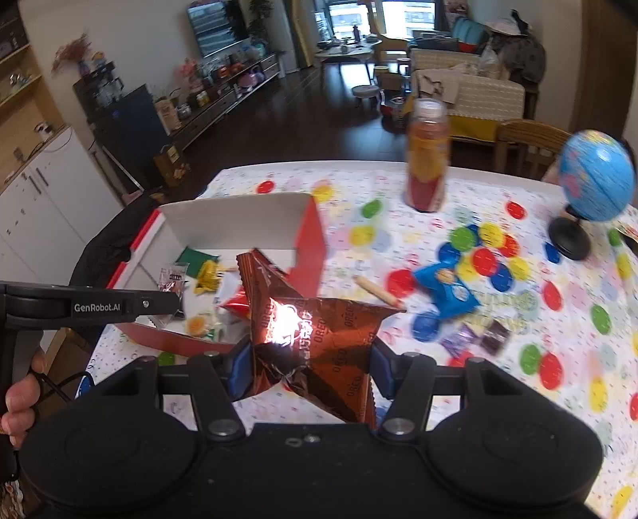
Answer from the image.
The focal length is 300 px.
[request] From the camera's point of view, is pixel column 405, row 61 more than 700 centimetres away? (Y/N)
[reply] N.
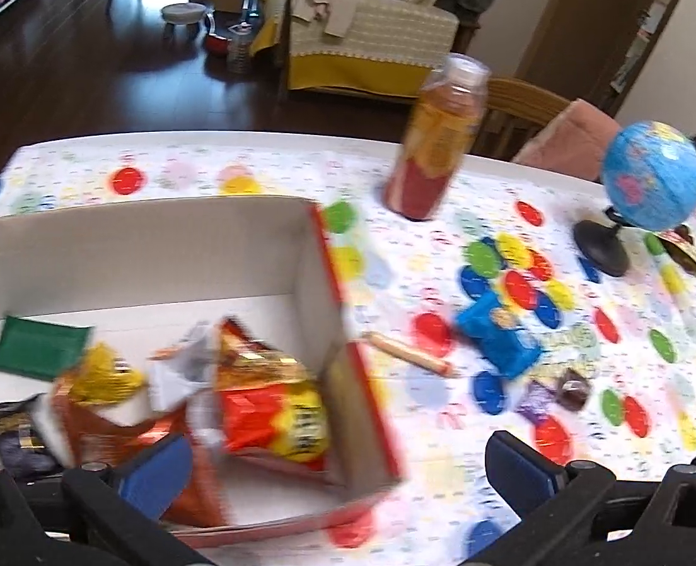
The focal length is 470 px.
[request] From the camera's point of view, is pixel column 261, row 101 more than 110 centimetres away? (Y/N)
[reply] Y.
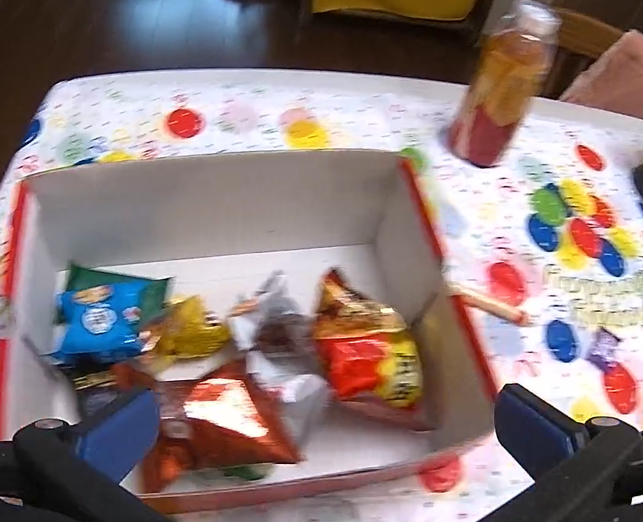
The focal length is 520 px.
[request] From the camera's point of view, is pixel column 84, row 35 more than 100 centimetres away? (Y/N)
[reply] Y.
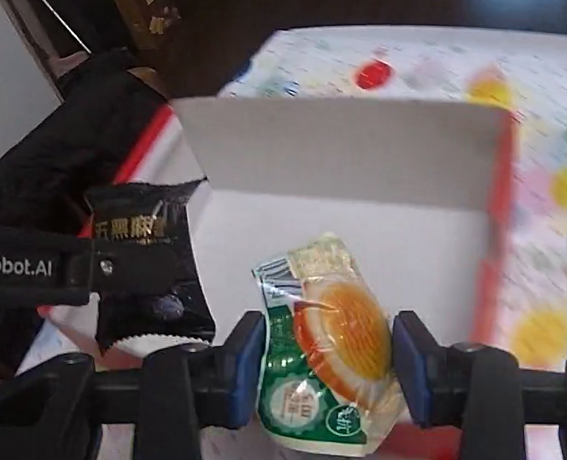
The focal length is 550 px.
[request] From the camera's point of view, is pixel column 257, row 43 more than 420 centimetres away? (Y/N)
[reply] N.
